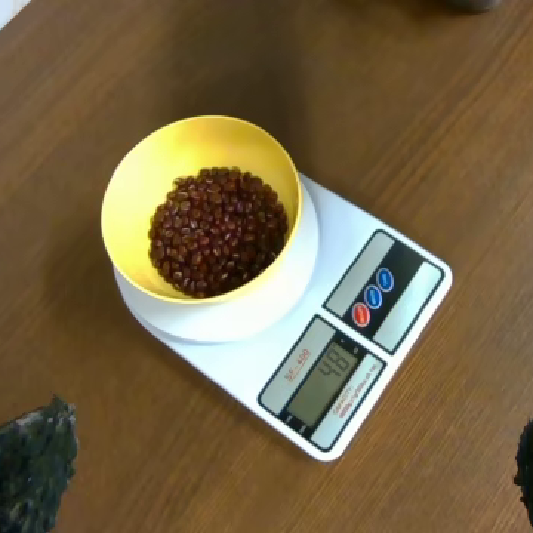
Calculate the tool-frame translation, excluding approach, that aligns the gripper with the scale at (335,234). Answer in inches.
Right by 1in and down by 2in

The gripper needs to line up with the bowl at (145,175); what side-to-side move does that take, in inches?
Left by 4in

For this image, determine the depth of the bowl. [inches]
12in

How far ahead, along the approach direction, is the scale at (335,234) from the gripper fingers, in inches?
9in

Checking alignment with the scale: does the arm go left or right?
Right

